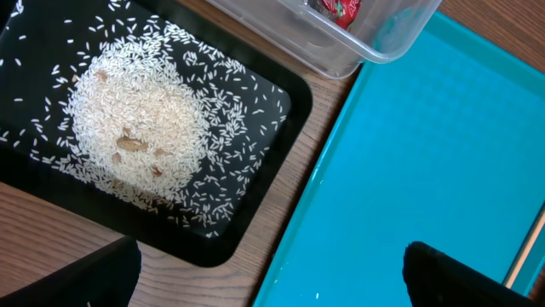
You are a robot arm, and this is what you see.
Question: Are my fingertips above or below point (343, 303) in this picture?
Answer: above

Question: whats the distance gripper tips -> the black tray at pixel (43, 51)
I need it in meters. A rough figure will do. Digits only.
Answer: 0.27

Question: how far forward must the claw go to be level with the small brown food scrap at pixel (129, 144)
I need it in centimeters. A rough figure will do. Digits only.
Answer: 16

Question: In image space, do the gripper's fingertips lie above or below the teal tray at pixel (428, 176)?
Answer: below

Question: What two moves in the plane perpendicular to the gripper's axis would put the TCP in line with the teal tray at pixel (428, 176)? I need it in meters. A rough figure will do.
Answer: right by 0.17 / down by 0.08

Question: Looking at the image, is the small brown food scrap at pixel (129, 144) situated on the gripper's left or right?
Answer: left

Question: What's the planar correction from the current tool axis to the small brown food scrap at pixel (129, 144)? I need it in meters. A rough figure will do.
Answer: left by 0.13 / down by 0.03

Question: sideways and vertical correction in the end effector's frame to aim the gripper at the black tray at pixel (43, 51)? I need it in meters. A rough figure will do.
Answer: left by 0.20 / up by 0.05

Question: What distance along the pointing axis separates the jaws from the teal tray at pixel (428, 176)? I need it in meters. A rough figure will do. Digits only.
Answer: 0.19

